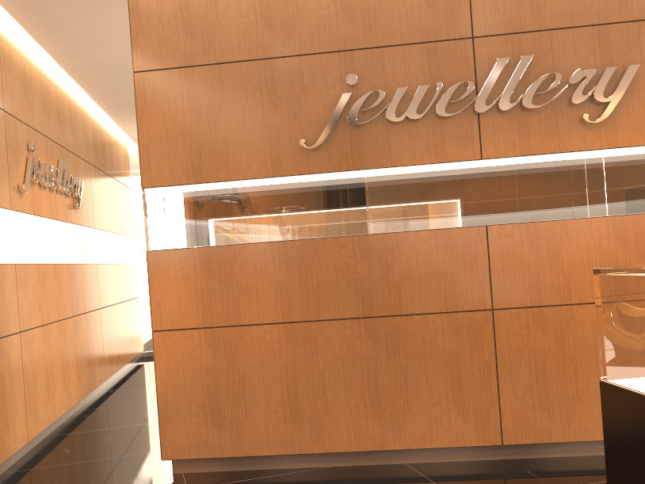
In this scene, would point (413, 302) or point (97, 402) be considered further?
point (97, 402)

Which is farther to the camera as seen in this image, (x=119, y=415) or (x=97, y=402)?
(x=97, y=402)

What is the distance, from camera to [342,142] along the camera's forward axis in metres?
4.39

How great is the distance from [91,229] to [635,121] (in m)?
5.78

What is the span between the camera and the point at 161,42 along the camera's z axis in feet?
14.8

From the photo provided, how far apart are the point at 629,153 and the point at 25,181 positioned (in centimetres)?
441

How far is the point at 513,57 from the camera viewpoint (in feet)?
14.1

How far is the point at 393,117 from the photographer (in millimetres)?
4315

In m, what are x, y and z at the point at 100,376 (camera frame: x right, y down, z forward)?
(-2.46, 1.49, 7.71)

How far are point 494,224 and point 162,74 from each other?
2.29m

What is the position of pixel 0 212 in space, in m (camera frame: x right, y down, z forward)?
(-2.31, -0.21, 5.02)

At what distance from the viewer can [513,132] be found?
14.1 ft

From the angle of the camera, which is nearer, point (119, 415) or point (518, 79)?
point (518, 79)

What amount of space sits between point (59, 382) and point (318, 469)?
9.52ft

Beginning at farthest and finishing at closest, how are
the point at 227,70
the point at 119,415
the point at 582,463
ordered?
1. the point at 119,415
2. the point at 227,70
3. the point at 582,463

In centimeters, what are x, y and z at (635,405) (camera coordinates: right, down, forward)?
(94, 49, 212)

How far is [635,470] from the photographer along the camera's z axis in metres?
2.14

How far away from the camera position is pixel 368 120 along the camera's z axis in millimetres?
4329

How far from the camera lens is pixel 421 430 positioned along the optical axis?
4316 millimetres

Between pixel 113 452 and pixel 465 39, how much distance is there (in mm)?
3780

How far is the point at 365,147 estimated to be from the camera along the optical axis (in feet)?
14.4

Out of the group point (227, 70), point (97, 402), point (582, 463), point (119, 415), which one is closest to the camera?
point (582, 463)

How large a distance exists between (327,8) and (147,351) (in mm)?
7616
